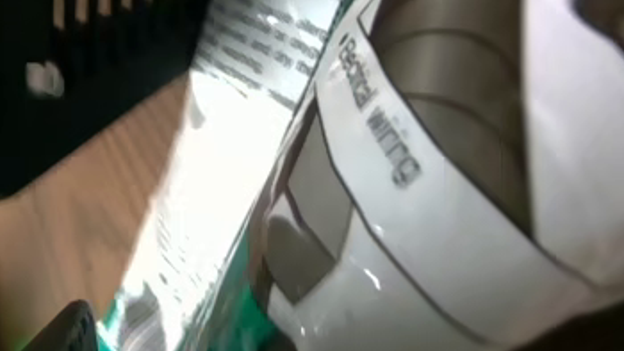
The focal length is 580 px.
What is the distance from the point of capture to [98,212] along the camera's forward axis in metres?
0.212

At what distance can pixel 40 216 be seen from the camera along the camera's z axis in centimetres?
25.6

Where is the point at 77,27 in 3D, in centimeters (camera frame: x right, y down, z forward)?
(-4.2, -2.6, 9.7)

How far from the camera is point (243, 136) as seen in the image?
0.429ft

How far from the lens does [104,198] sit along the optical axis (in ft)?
0.684

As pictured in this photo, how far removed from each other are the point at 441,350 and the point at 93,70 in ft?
0.243

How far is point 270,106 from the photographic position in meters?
0.124

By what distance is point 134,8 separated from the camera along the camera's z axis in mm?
109

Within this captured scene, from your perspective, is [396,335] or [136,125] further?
[136,125]

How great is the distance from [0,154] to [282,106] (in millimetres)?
58

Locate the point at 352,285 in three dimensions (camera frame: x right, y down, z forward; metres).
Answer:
(0.004, 0.012, 0.067)

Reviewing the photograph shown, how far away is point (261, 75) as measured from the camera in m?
0.124

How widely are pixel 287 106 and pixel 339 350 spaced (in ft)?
0.201

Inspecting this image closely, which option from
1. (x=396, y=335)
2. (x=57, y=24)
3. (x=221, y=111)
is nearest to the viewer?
(x=396, y=335)

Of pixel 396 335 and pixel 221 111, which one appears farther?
pixel 221 111

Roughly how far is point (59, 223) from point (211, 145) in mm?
135

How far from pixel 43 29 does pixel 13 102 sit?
0.041 feet

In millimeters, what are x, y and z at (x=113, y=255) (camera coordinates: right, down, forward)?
(-74, 30, 209)

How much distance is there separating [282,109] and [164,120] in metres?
0.065

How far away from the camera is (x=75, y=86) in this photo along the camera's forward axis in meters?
0.096

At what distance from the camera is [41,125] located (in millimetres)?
89

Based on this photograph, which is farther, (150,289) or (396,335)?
(150,289)

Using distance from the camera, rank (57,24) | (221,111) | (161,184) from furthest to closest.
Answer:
(161,184), (221,111), (57,24)
